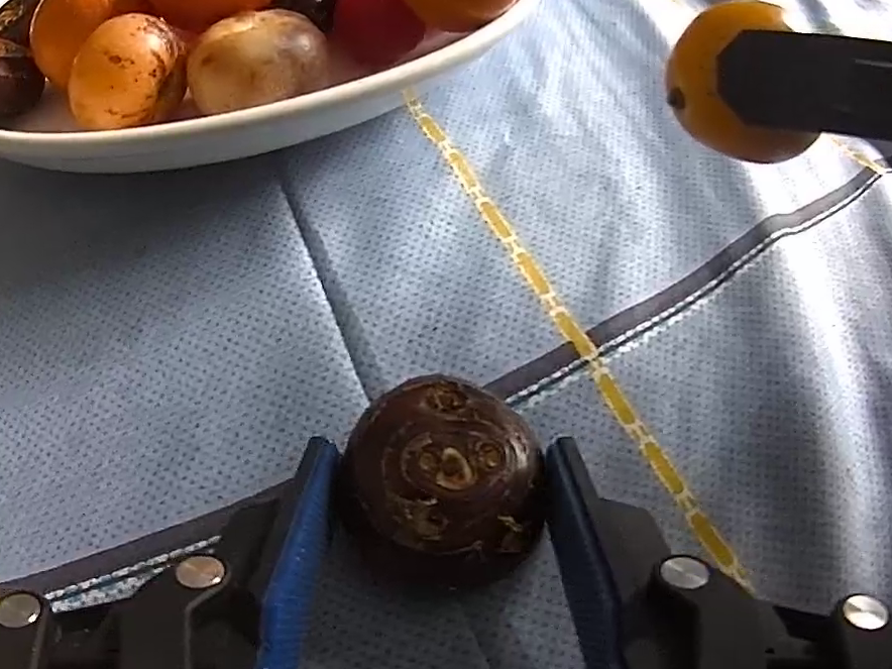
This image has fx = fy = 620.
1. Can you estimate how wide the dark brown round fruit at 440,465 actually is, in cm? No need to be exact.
Around 4 centimeters across.
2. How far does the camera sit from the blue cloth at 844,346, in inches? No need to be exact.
That's 6 inches.
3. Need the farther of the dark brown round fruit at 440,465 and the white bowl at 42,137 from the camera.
The white bowl sits farther back.
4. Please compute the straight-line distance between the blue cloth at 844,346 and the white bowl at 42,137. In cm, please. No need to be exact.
Just about 23 centimeters.
